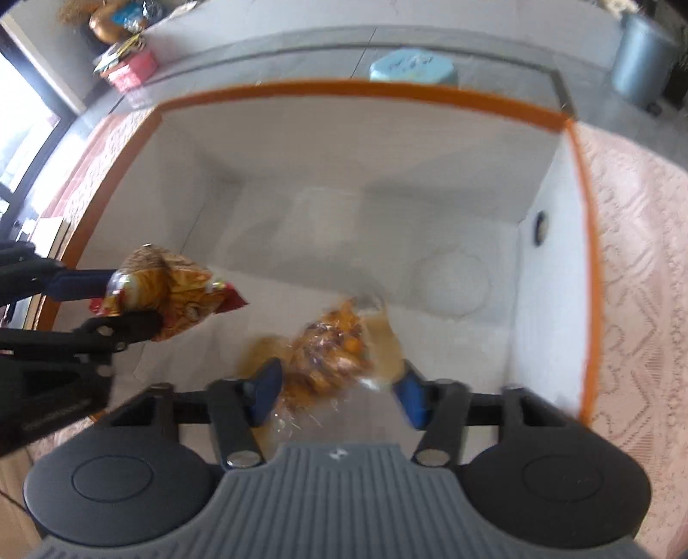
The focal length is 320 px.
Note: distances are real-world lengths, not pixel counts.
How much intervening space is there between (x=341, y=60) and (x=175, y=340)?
1.205 meters

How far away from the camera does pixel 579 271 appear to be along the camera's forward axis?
11.2 centimetres

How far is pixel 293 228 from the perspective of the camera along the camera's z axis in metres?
0.253

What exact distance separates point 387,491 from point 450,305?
17.7 cm

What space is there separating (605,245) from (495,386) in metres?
0.161

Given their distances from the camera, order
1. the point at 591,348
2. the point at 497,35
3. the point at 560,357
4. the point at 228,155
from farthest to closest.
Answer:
the point at 497,35
the point at 228,155
the point at 560,357
the point at 591,348

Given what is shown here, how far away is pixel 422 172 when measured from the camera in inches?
8.14

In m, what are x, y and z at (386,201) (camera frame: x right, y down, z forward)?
(0.037, -0.069, 0.243)

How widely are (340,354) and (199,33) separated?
1.888 meters

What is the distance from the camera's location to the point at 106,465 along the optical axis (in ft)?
0.138

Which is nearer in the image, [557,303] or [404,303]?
[557,303]

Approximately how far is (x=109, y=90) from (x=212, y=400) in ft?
8.622

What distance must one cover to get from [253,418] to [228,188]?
0.251 m

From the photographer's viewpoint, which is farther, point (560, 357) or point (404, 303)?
point (404, 303)

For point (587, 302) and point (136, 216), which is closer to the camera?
point (587, 302)

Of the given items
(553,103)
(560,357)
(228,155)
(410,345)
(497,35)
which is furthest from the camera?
(497,35)

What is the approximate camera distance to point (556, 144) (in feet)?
0.451

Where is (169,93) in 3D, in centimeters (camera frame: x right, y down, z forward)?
(-85.2, -98.9, 122.2)

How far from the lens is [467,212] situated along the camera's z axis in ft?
0.747

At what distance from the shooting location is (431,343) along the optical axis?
0.199 m

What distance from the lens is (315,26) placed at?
44.19 inches

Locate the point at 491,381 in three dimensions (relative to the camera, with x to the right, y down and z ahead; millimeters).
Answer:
(96, 58, 182)

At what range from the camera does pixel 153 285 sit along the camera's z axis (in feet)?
0.468
